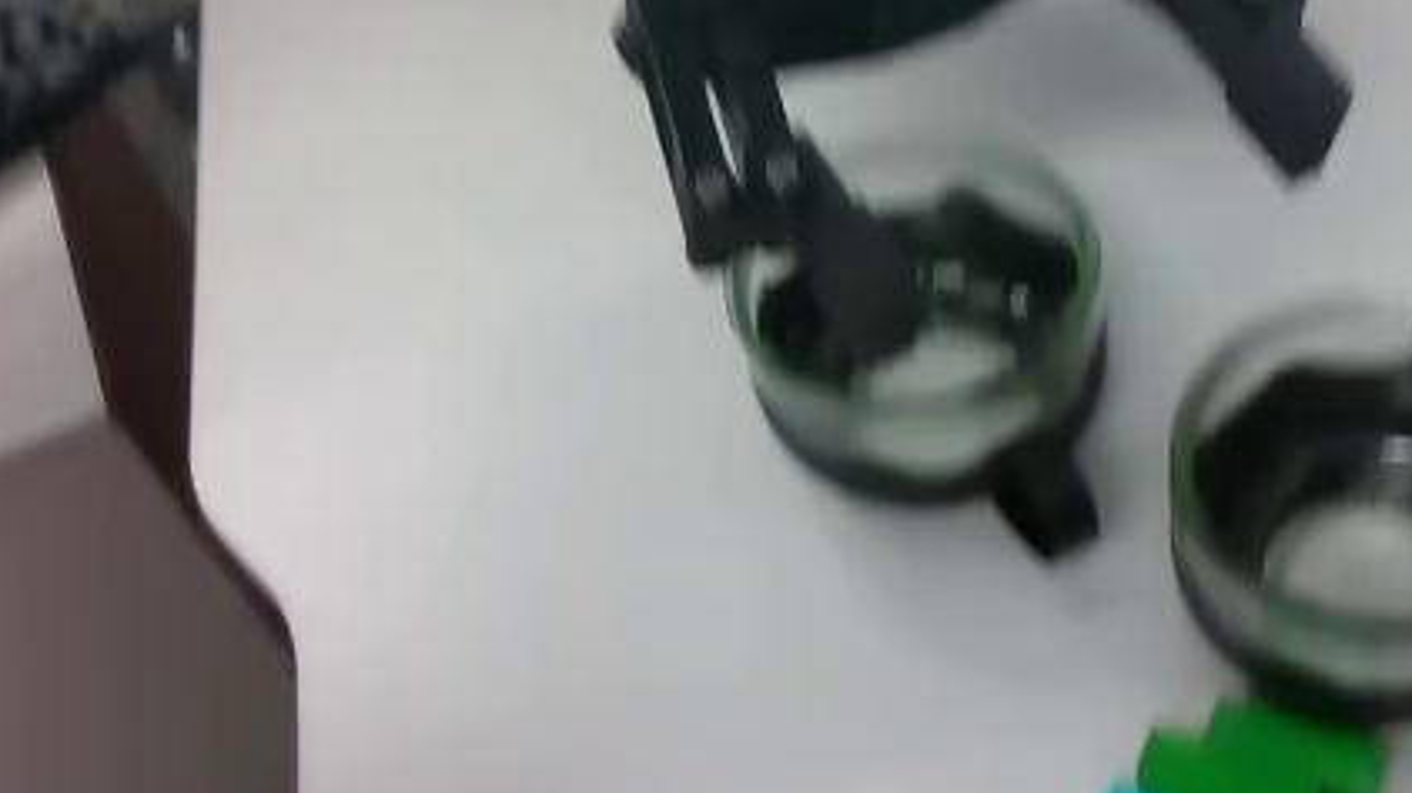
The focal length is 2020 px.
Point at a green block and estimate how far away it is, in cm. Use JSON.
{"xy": [1350, 764], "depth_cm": 35.3}
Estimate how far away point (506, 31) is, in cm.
52.0
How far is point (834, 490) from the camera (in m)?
0.417
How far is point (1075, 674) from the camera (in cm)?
38.3
